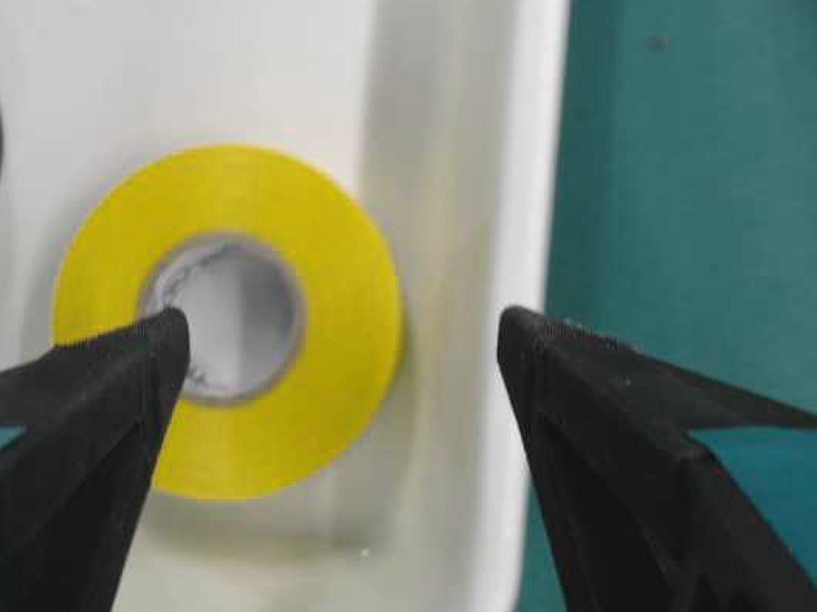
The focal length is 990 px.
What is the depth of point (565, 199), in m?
0.216
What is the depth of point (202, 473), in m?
0.203
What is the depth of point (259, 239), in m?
0.208
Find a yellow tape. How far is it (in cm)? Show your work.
Location: (290, 394)
Endpoints: (136, 172), (336, 458)
Apparent size = √((336 − 136)² + (458 − 172)²) = 349 px
Physical size ≈ 7.5 cm
Distance = focal length × physical size / apparent size = 990 × 7.5 / 349 = 21.3 cm
